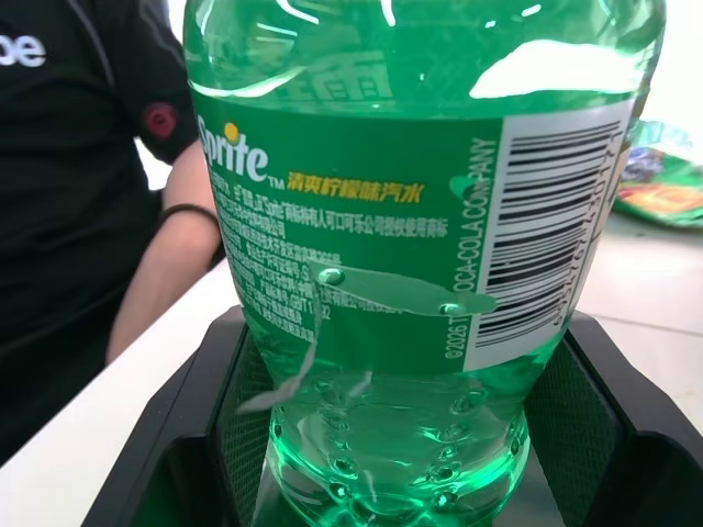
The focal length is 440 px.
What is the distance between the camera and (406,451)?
0.233ft

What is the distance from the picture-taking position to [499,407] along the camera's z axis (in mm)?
69

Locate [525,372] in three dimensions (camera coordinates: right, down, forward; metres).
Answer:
(0.027, 0.017, 0.067)

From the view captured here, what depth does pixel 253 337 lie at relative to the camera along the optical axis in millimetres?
72

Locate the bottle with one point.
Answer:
[417, 251]

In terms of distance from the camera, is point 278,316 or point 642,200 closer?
point 278,316

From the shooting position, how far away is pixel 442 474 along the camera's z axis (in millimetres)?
75

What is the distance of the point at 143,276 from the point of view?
1.488 ft

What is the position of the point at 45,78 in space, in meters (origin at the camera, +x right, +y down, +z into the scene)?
(-0.316, -0.193, 0.444)

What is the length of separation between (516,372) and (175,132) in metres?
0.583

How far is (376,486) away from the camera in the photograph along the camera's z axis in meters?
0.076

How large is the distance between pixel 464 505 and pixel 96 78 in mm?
568

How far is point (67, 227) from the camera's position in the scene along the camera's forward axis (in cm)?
44.8

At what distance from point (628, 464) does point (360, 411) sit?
38mm

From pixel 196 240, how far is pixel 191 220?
0.026 m

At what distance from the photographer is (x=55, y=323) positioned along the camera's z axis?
0.436 meters

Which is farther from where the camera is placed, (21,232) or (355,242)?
(21,232)

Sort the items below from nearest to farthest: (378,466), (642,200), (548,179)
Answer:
1. (548,179)
2. (378,466)
3. (642,200)
